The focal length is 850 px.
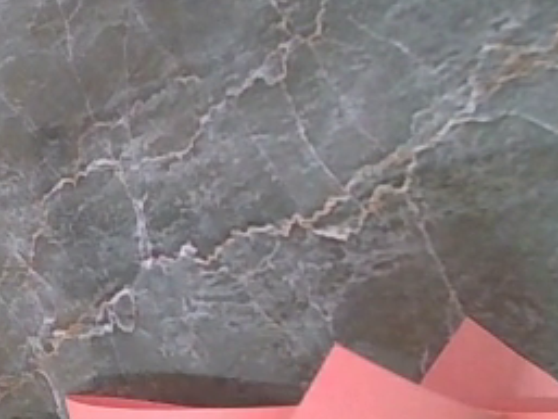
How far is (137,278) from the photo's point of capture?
0.118 meters

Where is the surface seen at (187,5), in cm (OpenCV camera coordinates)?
(-1.1, -2.5, 10.4)

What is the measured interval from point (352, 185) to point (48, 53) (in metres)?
0.050

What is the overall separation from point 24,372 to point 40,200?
0.103ft

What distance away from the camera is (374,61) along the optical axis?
0.093 m

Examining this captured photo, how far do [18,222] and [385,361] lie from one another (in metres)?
0.062

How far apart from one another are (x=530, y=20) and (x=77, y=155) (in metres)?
0.064

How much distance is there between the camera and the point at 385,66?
0.302 ft

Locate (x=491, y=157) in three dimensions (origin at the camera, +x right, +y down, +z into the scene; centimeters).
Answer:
(2.0, -0.5, 8.9)

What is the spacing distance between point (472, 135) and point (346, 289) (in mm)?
23

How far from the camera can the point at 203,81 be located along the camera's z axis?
0.345ft

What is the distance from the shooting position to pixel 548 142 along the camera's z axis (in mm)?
86

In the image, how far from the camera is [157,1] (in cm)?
10.6

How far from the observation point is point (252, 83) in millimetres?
101

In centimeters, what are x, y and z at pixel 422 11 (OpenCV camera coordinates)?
(1.4, -2.0, 8.9)

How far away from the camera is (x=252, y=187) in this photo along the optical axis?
10.5cm

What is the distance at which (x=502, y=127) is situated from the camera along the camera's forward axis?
87 mm

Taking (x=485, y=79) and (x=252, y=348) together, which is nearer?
(x=485, y=79)

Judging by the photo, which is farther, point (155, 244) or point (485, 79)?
point (155, 244)

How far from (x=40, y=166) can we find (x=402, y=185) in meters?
0.057
